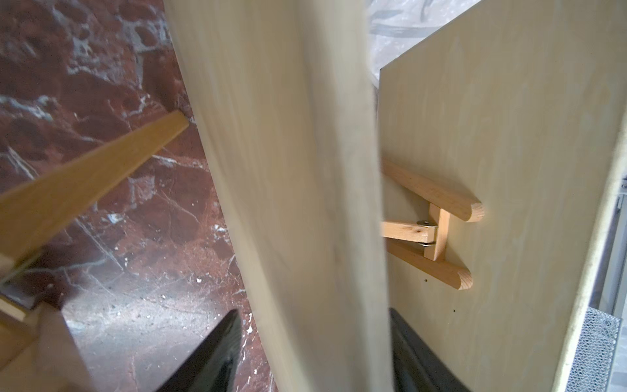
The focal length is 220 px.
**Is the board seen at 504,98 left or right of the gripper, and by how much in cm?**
Right by 16.8 cm.

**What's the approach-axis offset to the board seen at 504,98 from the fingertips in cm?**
14.4 cm.

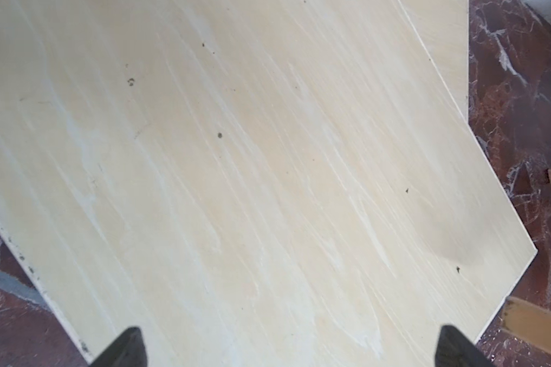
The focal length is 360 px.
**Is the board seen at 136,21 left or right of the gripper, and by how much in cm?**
Left by 9.4 cm.

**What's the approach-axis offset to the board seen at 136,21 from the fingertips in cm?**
16.6 cm.

